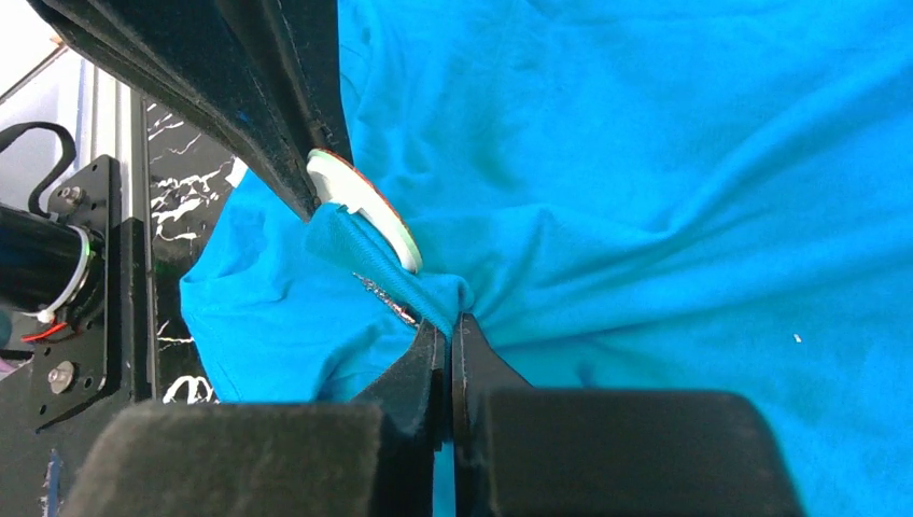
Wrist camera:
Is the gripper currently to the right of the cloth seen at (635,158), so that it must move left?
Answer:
No
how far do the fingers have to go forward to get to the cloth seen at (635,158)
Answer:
7.3 cm forward.
